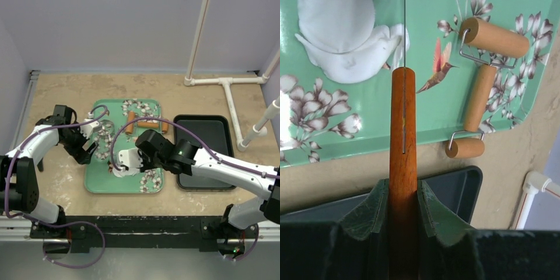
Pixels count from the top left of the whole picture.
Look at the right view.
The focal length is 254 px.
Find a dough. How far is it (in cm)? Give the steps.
Pixel: (343, 35)
Edges: (300, 42), (398, 42)
Span in the image = 398 - 300 = 98 px
True span ~ 9.2 cm
Distance = focal length * true span / span in the image = 254 * 9.2 / 98 = 23.8 cm
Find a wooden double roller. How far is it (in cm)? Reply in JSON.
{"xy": [479, 87], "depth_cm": 33.9}
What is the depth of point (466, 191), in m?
0.45
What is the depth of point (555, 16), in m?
0.39
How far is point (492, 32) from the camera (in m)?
0.30
